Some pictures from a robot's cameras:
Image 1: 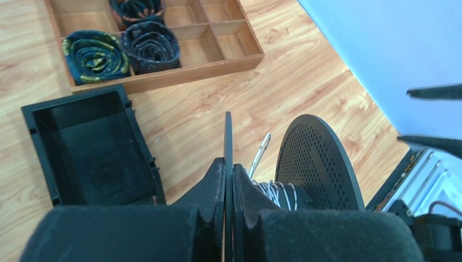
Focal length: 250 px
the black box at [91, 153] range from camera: 14.8 inches
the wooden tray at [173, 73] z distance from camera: 16.5 inches
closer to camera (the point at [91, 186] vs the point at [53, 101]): The point at [53, 101]
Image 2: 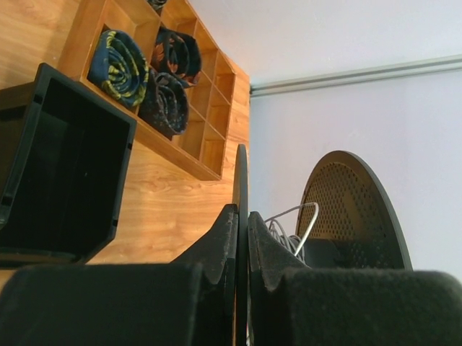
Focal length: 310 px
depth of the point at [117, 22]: 18.0 inches
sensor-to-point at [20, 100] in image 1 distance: 14.5 inches
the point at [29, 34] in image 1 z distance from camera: 15.9 inches
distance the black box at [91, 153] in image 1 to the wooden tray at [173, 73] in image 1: 7.1 inches
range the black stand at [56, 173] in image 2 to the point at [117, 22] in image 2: 9.4 inches
